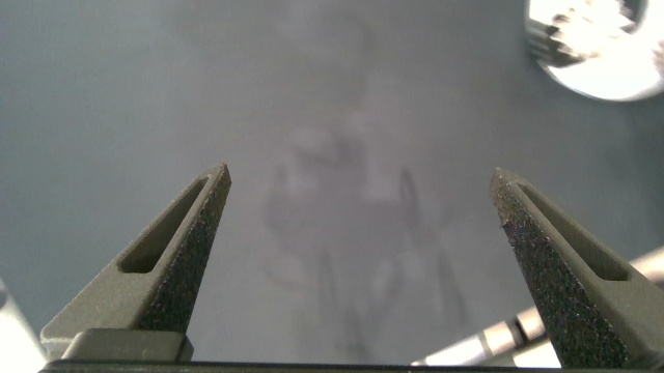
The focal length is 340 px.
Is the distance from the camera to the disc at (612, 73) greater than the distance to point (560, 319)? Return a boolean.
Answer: true
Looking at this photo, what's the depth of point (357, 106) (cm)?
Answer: 29.7 centimeters
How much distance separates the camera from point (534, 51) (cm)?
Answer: 29.2 centimeters
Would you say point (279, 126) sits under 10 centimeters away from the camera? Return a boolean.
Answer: false
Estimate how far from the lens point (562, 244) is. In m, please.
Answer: 0.087 meters
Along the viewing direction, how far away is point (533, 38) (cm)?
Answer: 29.1 centimeters
